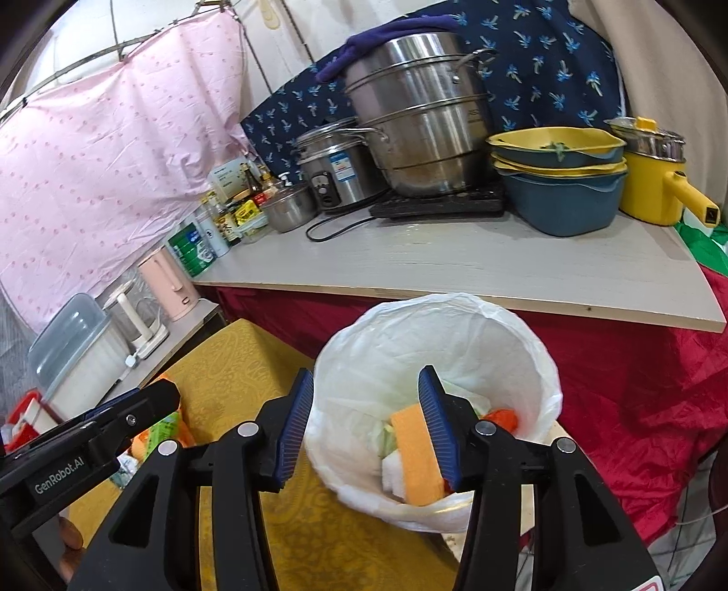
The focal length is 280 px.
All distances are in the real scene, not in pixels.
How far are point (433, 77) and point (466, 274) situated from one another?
0.334 metres

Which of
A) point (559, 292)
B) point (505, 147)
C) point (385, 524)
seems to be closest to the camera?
point (385, 524)

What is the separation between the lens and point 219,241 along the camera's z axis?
3.226 ft

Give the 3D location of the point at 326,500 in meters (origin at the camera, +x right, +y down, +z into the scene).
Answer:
(-0.035, 0.174, 0.207)

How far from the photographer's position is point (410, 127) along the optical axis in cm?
41.1

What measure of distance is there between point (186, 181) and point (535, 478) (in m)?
1.333

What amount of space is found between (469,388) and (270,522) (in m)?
0.311

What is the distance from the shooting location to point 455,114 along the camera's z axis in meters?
0.384

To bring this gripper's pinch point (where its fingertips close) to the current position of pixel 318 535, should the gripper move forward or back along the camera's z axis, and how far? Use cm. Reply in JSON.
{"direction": "forward", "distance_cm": 4.8}

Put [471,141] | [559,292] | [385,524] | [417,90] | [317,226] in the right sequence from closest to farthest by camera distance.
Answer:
1. [385,524]
2. [559,292]
3. [417,90]
4. [471,141]
5. [317,226]

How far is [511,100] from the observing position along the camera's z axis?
55.3cm

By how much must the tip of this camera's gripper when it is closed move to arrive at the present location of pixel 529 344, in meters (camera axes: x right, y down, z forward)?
(0.161, 0.002, 0.114)

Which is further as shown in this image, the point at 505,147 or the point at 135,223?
the point at 135,223

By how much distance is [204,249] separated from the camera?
3.089 feet

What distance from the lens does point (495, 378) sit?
33.5 centimetres

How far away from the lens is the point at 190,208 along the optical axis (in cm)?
99.6

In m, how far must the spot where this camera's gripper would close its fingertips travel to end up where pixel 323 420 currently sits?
0.160

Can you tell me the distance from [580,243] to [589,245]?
0.050 feet

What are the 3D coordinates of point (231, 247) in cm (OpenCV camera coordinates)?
(-55.3, -23.7, 105.1)

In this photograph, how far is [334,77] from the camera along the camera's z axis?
1.352 feet

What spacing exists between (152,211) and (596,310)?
129.8 centimetres

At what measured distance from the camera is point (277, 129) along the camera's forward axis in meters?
0.992

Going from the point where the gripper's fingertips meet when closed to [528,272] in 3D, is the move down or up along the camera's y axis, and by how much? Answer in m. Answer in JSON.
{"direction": "up", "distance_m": 0.078}

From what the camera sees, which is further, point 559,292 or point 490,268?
point 490,268

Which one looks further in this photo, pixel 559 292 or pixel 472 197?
pixel 472 197

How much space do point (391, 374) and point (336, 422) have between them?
12.6cm

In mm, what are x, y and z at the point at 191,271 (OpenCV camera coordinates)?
(-665, -130, 922)
